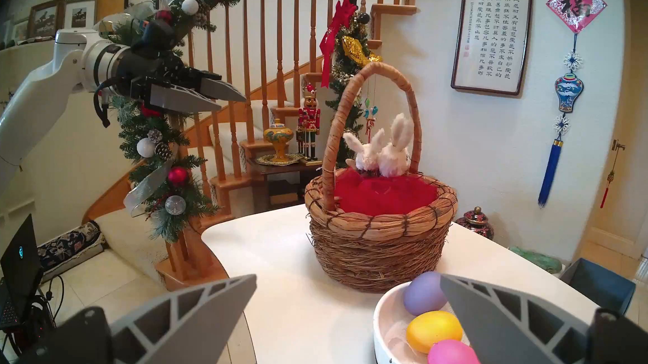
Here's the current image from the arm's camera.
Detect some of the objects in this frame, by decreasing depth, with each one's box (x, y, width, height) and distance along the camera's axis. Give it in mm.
- christmas garland: [325, 12, 47, 156]; 1311 mm
- red nutcracker figurine: [297, 84, 23, 76]; 1273 mm
- blue tassel hanging ornament: [538, 34, 46, 173]; 1096 mm
- white bunny plush: [343, 129, 42, 43]; 467 mm
- white bunny plush: [379, 113, 35, 64]; 451 mm
- brown wicker basket: [305, 62, 152, 230]; 330 mm
- purple egg: [403, 272, 44, 44]; 273 mm
- yellow egg: [406, 311, 57, 43]; 250 mm

